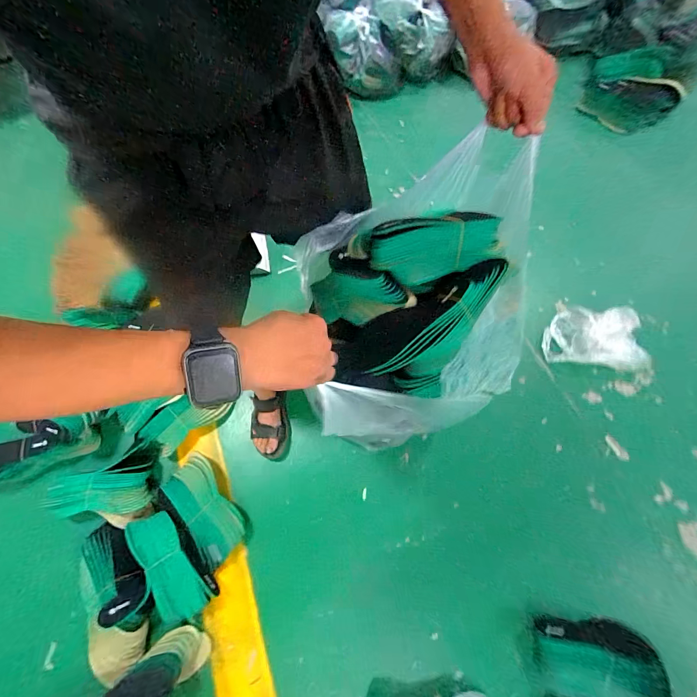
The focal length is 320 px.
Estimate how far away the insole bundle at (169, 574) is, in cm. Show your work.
Edge pixels: (146, 518), (192, 619)
Actual span: about 27.9 cm
Span in the image = sqrt((192 - 146)^2 + (619 - 518)^2) = 111 px
Depth = focal length * actual span / span in the image = 320 * 27.9 / 111 = 80.4 cm
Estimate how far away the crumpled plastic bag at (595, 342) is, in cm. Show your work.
Edge pixels: (541, 350), (650, 357)
Actual span: about 34.1 cm
Span in the image = sqrt((650 - 541)^2 + (357 - 350)^2) = 109 px
Depth = focal length * actual span / span in the image = 320 * 34.1 / 109 = 100.1 cm
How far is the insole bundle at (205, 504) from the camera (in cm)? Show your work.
Edge pixels: (176, 464), (231, 552)
Actual span: about 28.2 cm
Span in the image = sqrt((231 - 176)^2 + (552 - 464)^2) = 104 px
Depth = focal length * actual span / span in the image = 320 * 28.2 / 104 = 86.8 cm
